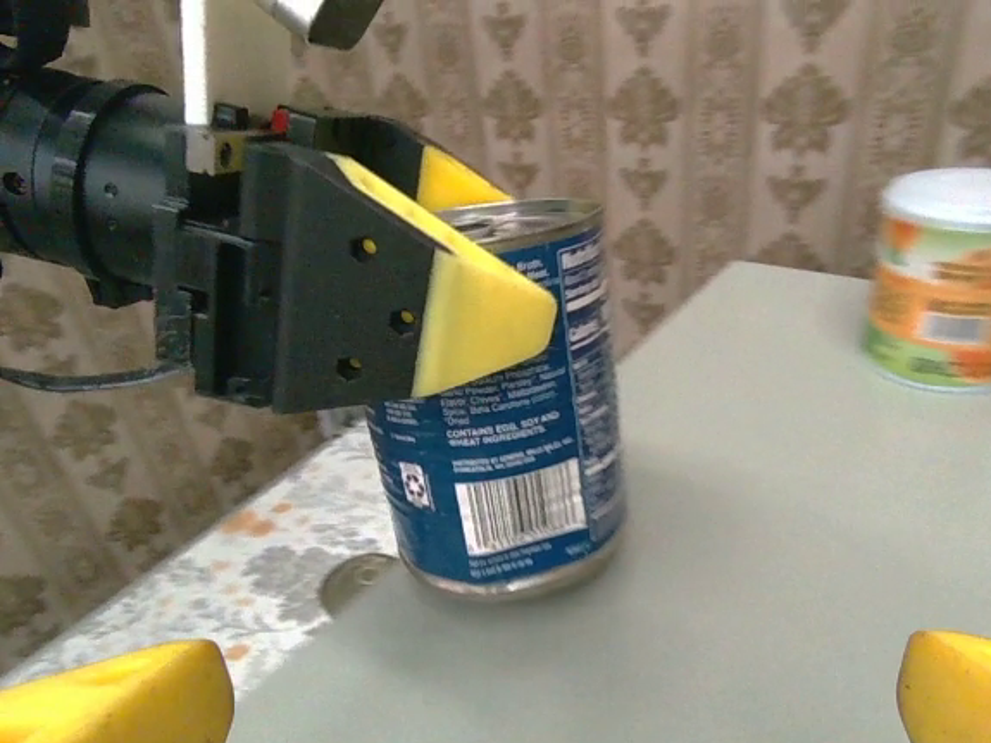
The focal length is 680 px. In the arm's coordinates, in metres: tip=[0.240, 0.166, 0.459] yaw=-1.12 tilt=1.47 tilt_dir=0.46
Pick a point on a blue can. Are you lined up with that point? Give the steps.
Blue can: at (507, 430)
Going straight down, the gripper lands: below the picture
Offset right in the picture ≈ -0.015 m
Offset up in the picture ≈ 0.095 m
Picture right, in the arm's axes = (cos(yaw), sin(yaw)) = (cos(-1.12), sin(-1.12)) = (0.436, -0.900)
Picture up, in the arm's axes = (-sin(yaw), cos(yaw)) = (0.900, 0.436)
Move = offset right * picture right + offset up * picture up = -0.015 * (0.436, -0.900) + 0.095 * (0.900, 0.436) = (0.079, 0.055) m
Goal = tip + move = (0.240, 0.166) + (0.079, 0.055) = (0.319, 0.221) m
Length of the move = sqrt(0.079^2 + 0.055^2) = 0.096 m
Lined up (within 0.02 m)? 0.096 >= 0.02, so no
